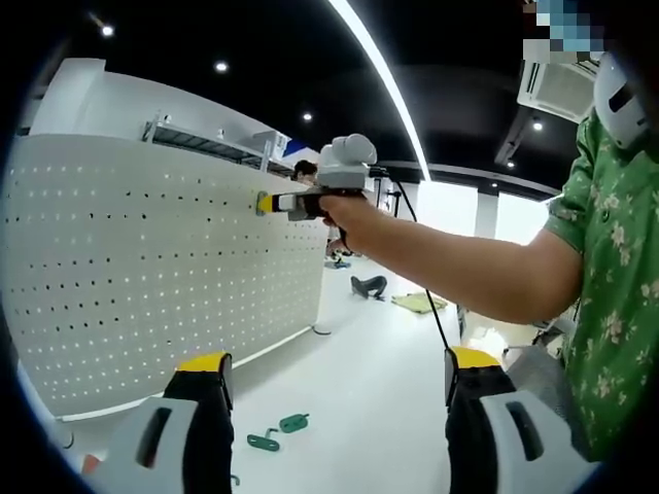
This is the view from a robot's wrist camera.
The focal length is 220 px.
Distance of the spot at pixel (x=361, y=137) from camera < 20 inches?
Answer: Yep.
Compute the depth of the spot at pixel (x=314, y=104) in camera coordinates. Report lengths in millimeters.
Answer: 2913 millimeters.
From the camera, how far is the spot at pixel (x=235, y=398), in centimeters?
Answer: 27.1 centimeters.
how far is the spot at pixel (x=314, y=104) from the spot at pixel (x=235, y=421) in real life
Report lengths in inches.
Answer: 148.2 inches.
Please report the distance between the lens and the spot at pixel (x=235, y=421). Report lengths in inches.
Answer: 8.8 inches.
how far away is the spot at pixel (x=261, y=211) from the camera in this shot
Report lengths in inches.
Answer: 14.2 inches.
